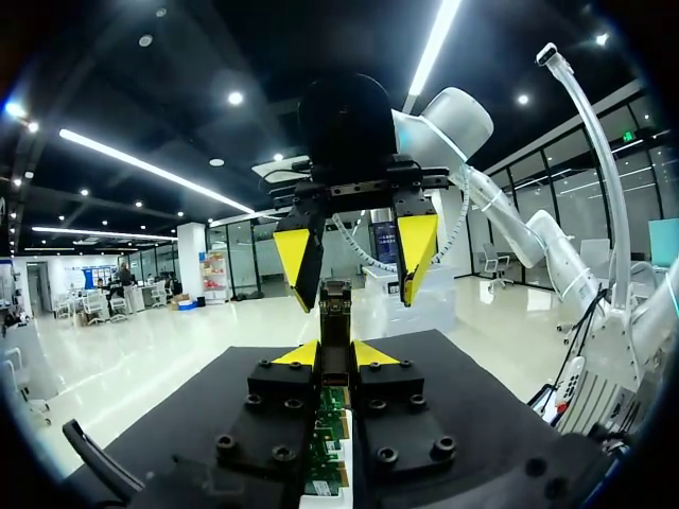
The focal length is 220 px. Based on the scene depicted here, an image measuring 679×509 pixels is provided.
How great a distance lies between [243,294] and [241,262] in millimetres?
821

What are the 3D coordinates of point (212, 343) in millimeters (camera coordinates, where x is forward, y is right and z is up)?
(2605, -1809, -1194)

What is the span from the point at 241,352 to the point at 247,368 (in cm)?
12.9

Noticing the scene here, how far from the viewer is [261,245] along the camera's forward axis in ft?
17.82

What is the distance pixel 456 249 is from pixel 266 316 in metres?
4.64

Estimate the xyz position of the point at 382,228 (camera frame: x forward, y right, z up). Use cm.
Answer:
(498.3, 92.9, 67.3)

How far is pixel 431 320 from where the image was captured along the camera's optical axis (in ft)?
7.41

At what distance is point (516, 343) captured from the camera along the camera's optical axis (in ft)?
5.35

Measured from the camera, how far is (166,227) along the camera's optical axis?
511.7 centimetres

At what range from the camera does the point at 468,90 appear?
1.75 m

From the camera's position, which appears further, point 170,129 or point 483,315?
point 483,315

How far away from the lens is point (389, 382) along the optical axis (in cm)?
6.9

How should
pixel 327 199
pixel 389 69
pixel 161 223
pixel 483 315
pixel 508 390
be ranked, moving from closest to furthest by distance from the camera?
1. pixel 327 199
2. pixel 508 390
3. pixel 389 69
4. pixel 483 315
5. pixel 161 223

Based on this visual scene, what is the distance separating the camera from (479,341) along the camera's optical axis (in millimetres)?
1917

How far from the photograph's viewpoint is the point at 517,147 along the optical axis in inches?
111.38

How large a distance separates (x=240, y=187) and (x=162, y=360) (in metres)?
3.51

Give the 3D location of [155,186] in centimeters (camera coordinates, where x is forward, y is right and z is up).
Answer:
(299.0, -354.7, 137.7)

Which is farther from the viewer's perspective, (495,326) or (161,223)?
(161,223)

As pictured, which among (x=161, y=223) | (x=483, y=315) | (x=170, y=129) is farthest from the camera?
(x=161, y=223)

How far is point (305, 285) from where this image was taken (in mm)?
123

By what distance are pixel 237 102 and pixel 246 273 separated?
4343 millimetres

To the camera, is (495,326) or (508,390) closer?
(508,390)

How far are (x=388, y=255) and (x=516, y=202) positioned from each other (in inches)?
120.81
